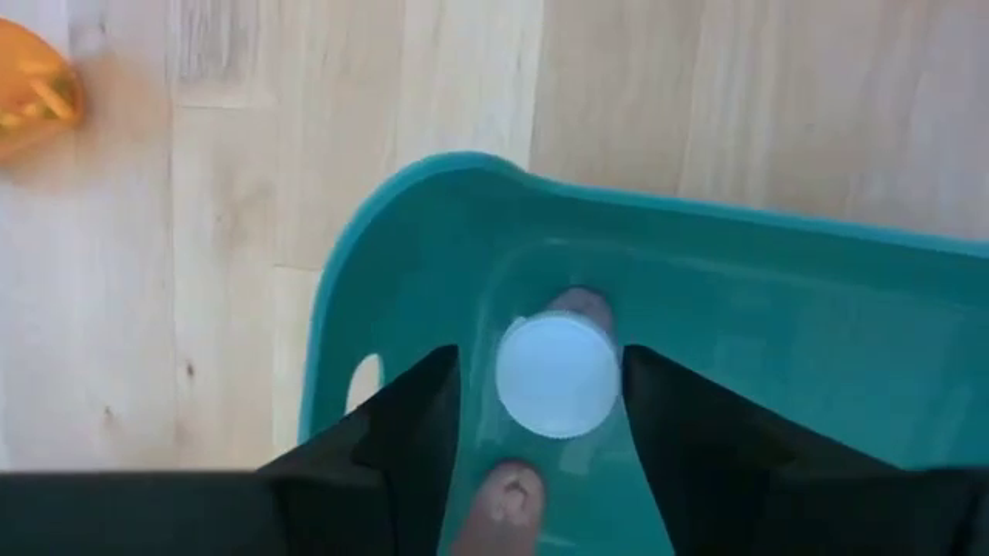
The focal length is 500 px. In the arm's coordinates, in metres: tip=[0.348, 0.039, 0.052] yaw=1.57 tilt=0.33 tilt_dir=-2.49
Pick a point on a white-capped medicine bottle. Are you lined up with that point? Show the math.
White-capped medicine bottle: at (558, 372)
Spot straight below the gripper: (544, 369)
Offset right in the picture ≈ 0.004 m
Offset up in the picture ≈ 0.001 m
Picture right, in the arm's axes = (cos(yaw), sin(yaw)) = (cos(1.57), sin(1.57)) = (0.001, 1.000)
Picture up, in the arm's axes = (-sin(yaw), cos(yaw)) = (-1.000, 0.001)
Move = offset right · picture right + offset up · picture up = 0.004 · (0.001, 1.000) + 0.001 · (-1.000, 0.001) = (-0.001, 0.004) m
Target = tip + move = (0.348, 0.039) + (-0.001, 0.004) = (0.347, 0.043) m
Length of the move = √((-0.001)² + 0.004²) = 0.004 m
Lined up (within 0.02 m)? 0.004 < 0.02, so yes
